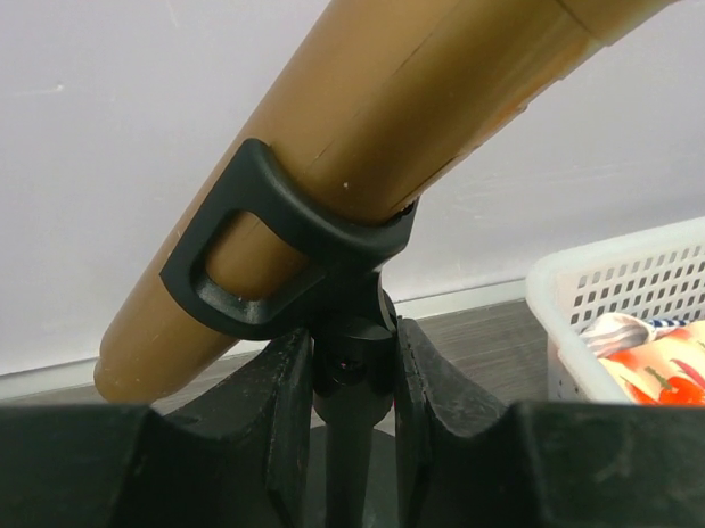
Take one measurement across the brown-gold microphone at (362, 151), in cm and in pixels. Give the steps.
Physical size ≈ 3.1 cm
Edges: (291, 59), (405, 206)
Size in pixels = sqrt((405 - 291)^2 + (206 - 59)^2) = 186 px
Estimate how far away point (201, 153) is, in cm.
29.1
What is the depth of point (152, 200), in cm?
30.2
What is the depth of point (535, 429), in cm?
3.6
